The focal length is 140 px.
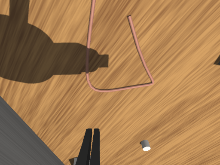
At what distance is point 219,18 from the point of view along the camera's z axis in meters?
0.157

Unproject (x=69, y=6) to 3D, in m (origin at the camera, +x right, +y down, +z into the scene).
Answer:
(-0.040, -0.073, 0.139)

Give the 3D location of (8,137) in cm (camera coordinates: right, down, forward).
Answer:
(-13.3, 7.2, 18.9)

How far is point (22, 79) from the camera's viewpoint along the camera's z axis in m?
0.181

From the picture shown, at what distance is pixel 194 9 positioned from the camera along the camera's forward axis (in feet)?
0.491

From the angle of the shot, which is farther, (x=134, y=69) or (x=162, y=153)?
(x=162, y=153)

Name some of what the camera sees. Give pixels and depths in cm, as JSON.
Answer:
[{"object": "cap", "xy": [145, 145], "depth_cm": 26.8}]

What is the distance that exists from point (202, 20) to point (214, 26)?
18 millimetres

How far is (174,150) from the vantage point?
1.013 ft

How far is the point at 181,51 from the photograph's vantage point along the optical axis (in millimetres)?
176

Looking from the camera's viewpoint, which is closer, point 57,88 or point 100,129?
point 57,88

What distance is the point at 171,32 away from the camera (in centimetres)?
16.2

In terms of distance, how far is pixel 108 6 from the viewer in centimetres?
14.2

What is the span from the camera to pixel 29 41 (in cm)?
15.6

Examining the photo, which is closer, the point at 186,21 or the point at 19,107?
the point at 186,21

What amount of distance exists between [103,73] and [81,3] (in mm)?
82

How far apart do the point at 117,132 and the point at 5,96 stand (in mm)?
181

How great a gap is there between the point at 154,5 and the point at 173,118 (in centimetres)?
18.4
